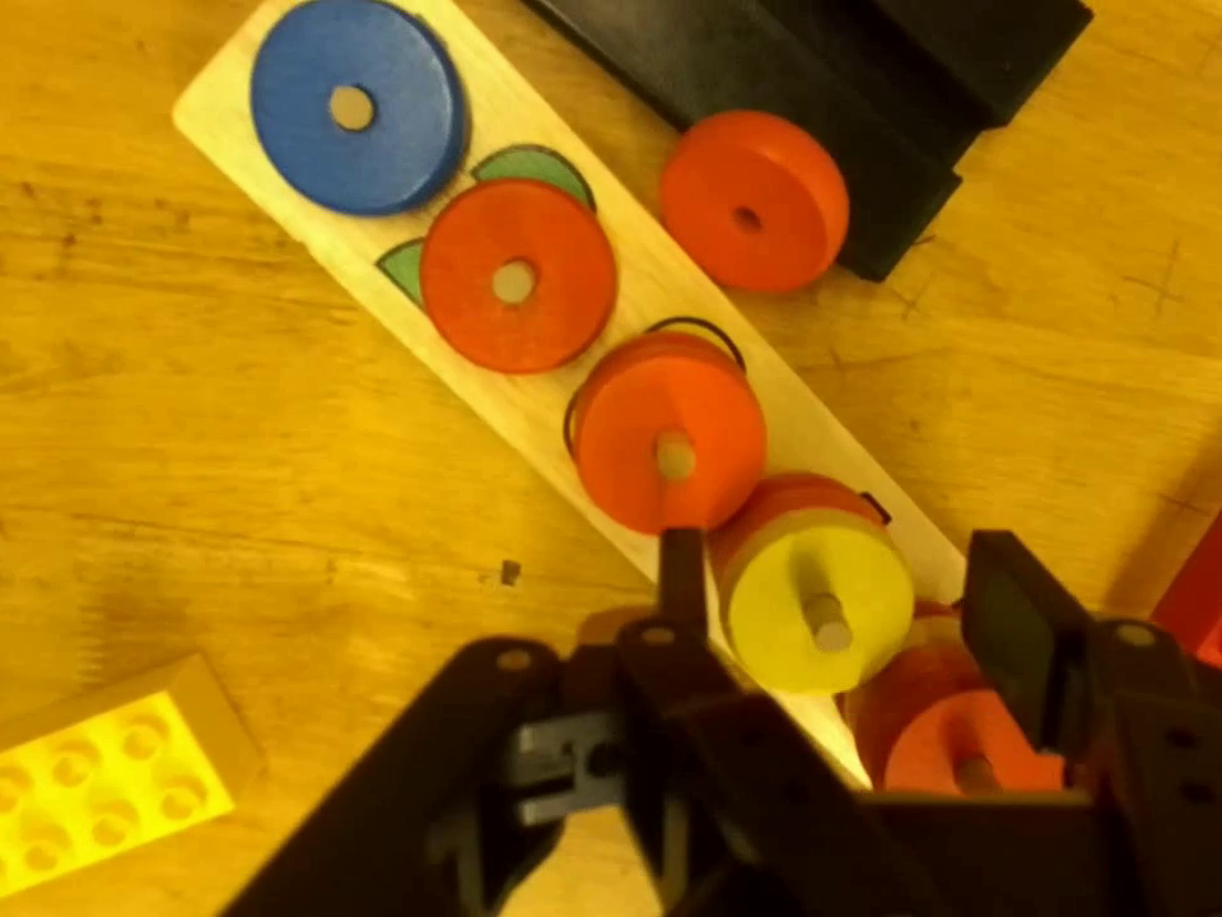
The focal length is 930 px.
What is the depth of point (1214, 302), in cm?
20.8
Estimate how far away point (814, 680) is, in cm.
17.8
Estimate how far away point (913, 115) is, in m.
0.18
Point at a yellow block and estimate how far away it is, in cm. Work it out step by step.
Location: (133, 762)
Opposite edges: (50, 708), (108, 858)
Apparent span = sqrt((108 - 50)^2 + (858 - 708)^2) = 161 px
Actual span: about 3.5 cm
Distance = focal length * actual span / apparent span = 930 * 3.5 / 161 = 20.2 cm
